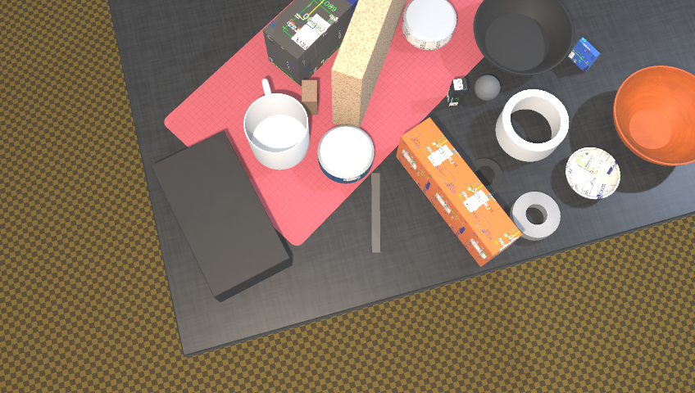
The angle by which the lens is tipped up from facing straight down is 16 deg.
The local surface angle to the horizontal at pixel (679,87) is 56 deg.
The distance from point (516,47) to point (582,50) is 10.1 centimeters.
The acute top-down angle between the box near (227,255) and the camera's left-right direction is 62 deg.
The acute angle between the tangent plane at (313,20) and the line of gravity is 90 deg.
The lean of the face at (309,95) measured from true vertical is 90 deg.
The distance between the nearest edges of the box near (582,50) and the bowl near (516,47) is 0.8 centimeters.
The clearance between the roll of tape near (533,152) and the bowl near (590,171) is 2.5 centimeters.
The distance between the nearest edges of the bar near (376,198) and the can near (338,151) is 0.4 centimeters.
